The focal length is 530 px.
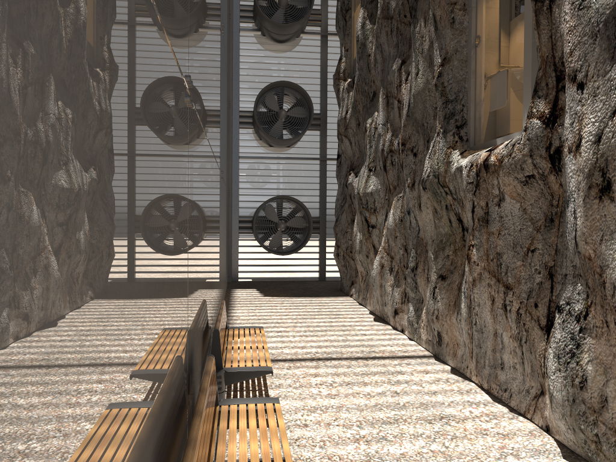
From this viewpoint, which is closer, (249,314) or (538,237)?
(538,237)

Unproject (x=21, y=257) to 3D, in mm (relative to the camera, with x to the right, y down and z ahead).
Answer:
(-414, 38, 771)

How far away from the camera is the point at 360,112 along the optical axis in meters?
11.4

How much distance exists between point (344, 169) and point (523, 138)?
8.91 metres

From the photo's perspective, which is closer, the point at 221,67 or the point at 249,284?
the point at 221,67

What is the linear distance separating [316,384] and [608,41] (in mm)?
4102

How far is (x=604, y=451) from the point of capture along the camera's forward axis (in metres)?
3.68

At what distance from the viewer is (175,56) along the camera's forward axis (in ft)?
8.50

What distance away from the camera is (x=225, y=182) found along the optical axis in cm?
1164

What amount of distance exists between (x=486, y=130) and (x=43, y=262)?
606 cm

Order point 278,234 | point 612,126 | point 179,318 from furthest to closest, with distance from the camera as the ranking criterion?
point 278,234, point 612,126, point 179,318

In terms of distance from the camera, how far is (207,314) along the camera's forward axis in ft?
17.1

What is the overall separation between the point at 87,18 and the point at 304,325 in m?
8.16

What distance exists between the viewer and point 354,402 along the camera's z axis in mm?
5151

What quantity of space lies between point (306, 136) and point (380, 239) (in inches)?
266

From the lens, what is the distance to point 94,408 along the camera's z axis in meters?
1.17

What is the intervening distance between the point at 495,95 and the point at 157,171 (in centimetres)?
493

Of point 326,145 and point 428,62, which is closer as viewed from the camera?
point 428,62

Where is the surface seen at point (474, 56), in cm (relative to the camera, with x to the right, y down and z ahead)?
(194, -203, 620)

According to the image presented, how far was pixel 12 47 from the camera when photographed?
0.74 m

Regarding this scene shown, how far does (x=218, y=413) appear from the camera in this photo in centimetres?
365

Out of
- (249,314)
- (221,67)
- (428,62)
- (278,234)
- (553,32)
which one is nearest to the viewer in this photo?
(553,32)

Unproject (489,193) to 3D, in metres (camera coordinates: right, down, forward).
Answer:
(1.79, -0.37, 5.27)
